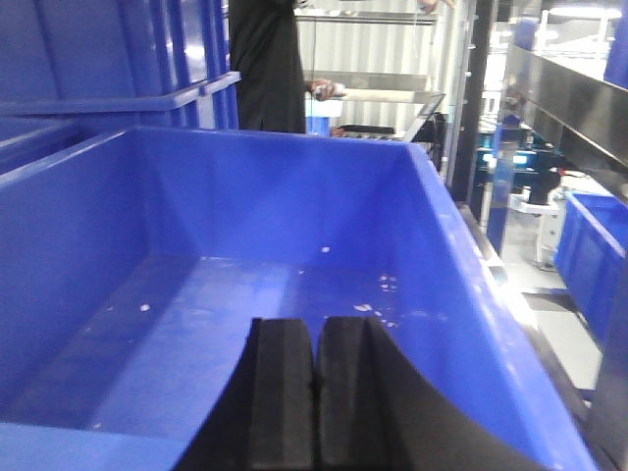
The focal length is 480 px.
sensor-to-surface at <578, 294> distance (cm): 95.8
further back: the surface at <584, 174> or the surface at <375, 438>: surface at <584, 174>
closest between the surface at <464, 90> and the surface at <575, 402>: surface at <575, 402>
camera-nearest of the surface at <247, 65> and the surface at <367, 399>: surface at <367, 399>
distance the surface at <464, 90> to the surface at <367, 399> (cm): 90.4
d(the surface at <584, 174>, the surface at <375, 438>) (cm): 66.9
